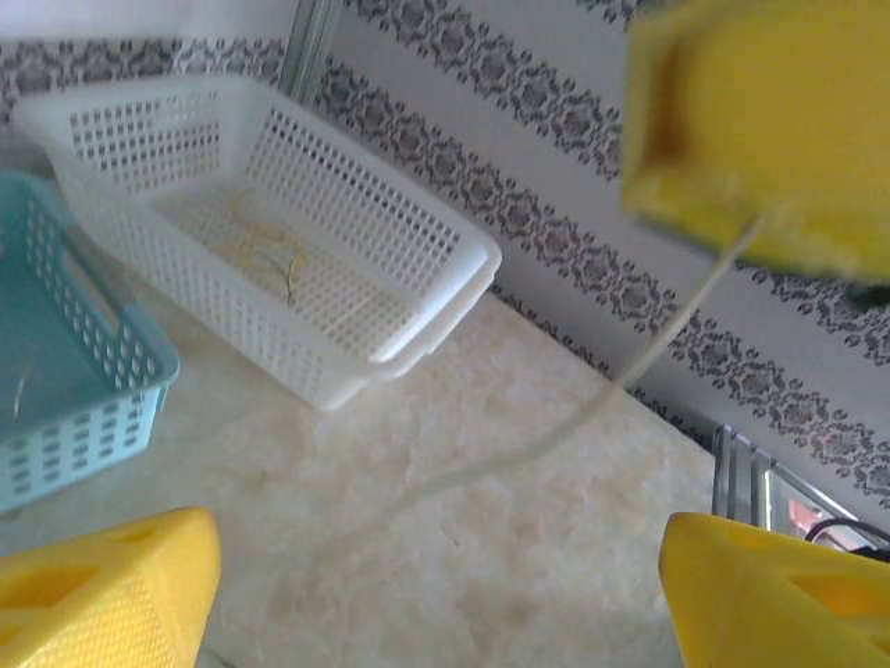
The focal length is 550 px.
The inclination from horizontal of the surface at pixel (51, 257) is 85°.
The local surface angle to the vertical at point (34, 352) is 89°.
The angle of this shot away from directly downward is 53°.
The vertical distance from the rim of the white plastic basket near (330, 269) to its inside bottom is 10.0 centimetres.
